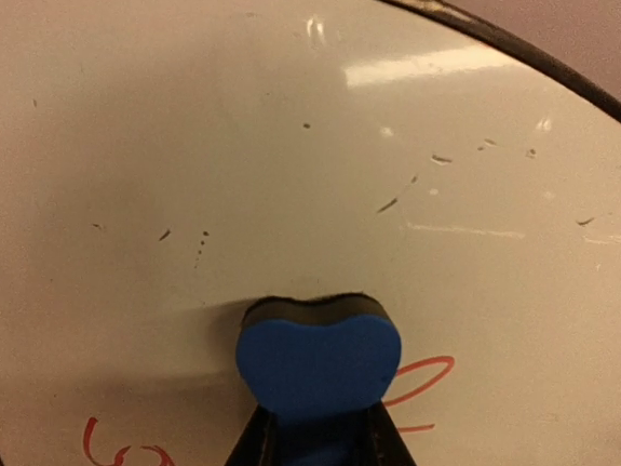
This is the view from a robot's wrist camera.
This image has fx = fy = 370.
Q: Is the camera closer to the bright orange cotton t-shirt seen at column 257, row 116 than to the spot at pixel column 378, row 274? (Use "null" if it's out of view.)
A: null
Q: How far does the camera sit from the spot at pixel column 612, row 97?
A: 7.7 cm
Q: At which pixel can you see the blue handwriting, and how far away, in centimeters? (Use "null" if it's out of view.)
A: null
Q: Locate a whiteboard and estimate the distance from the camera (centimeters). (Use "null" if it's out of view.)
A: column 246, row 134, 8.1 cm
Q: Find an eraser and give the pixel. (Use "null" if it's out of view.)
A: column 318, row 364
